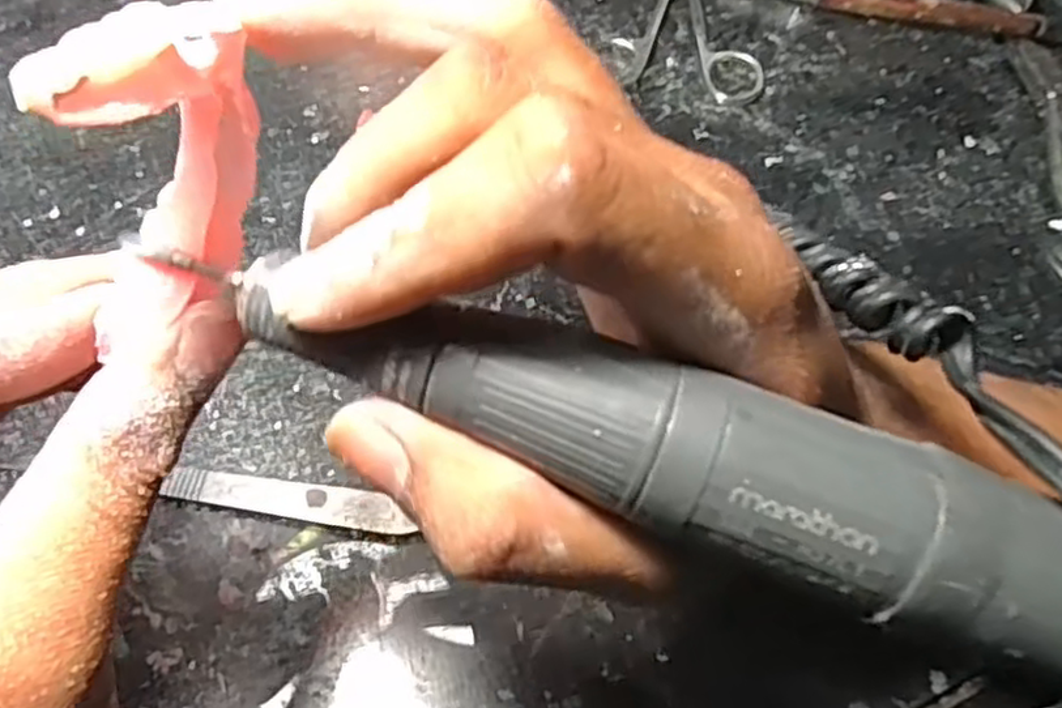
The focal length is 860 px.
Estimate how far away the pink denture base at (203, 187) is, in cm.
14.0
